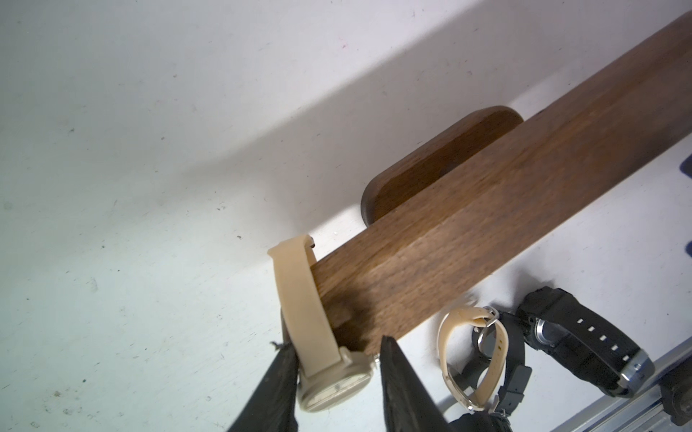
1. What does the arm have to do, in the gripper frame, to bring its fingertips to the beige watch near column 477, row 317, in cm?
The gripper should go 10.9 centimeters to the right, 7.0 centimeters down and 7.6 centimeters forward.
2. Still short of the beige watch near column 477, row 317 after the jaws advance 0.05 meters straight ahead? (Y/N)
Y
